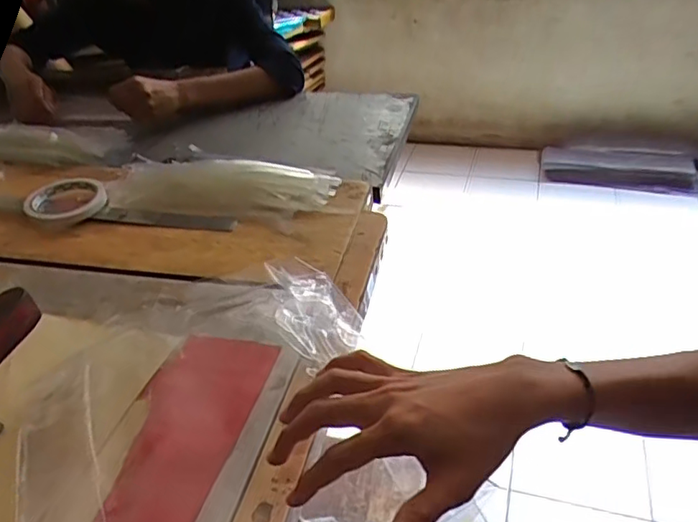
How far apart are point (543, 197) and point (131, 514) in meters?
2.52

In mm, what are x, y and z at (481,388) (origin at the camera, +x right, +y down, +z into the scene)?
(84, 81, 358)

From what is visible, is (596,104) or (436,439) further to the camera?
(596,104)

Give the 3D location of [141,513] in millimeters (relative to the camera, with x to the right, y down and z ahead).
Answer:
(-136, 166, 370)

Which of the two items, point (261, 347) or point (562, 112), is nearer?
point (261, 347)

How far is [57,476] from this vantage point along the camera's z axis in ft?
1.28

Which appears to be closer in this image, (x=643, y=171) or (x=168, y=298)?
(x=168, y=298)

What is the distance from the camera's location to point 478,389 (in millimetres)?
358

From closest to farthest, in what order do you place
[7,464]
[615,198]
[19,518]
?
[19,518]
[7,464]
[615,198]

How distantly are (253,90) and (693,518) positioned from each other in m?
1.25

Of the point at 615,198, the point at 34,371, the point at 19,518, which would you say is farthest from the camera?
the point at 615,198

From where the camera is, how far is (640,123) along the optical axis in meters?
2.47

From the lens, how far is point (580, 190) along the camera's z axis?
8.115ft

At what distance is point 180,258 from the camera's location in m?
0.62

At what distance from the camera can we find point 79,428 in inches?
16.71

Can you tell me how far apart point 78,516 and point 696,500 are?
1.27 m

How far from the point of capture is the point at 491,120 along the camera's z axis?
2693 millimetres

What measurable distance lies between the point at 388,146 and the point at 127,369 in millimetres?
516

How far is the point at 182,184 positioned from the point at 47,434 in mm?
374

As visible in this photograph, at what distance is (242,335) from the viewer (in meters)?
0.51

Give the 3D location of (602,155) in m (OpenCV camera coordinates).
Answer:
(1.088, -0.452, 2.426)

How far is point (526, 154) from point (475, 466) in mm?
2380

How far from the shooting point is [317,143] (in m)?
0.89
